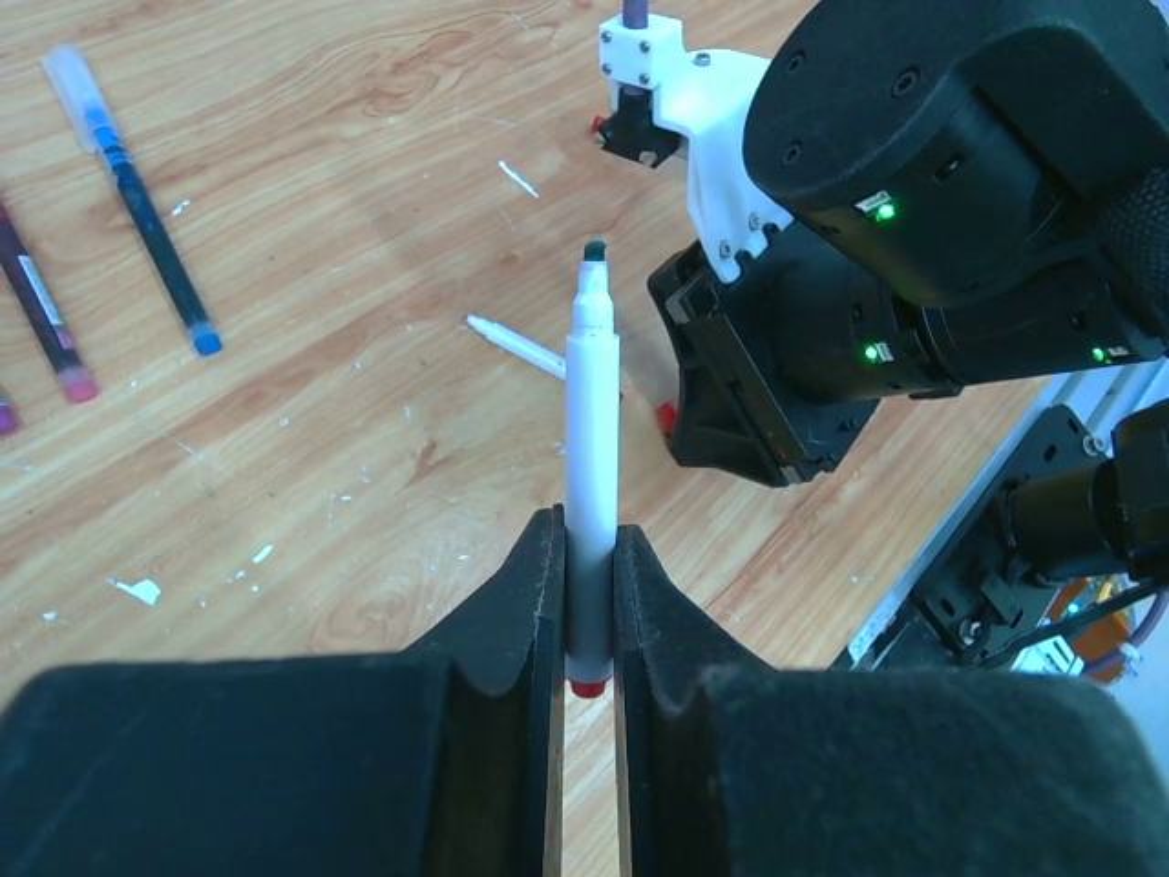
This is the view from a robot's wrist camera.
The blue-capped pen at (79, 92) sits 29.1 centimetres from the camera.
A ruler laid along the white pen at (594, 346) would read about 7.9 centimetres.
